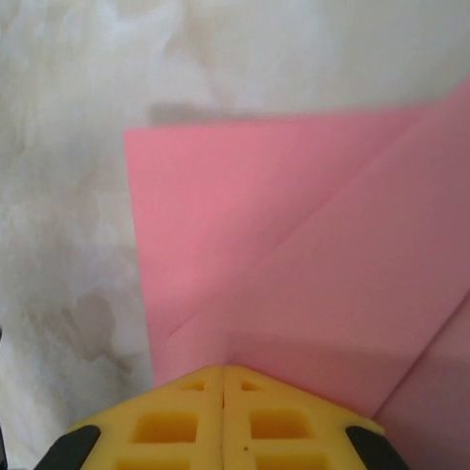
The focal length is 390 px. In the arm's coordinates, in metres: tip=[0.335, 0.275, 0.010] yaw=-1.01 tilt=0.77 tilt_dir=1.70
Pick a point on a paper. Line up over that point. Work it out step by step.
Paper: at (321, 264)
Spot straight below the gripper: (233, 380)
Gap right in the picture ≈ 0.023 m
Gap up in the picture ≈ 0.034 m
Picture right, in the arm's axes = (cos(yaw), sin(yaw)) = (cos(-1.01), sin(-1.01)) = (0.532, -0.847)
Picture up, in the arm's axes = (-sin(yaw), cos(yaw)) = (0.847, 0.532)
Move = gap right × picture right + gap up × picture up = 0.023 × (0.532, -0.847) + 0.034 × (0.847, 0.532) = (0.041, -0.001) m
Goal = tip + move = (0.335, 0.275) + (0.041, -0.001) = (0.376, 0.274) m
Length of the move = √(0.041² + (-0.001)²) = 0.041 m
Lined up to begin with (within 0.02 m)? 0.041 ≥ 0.02, so no
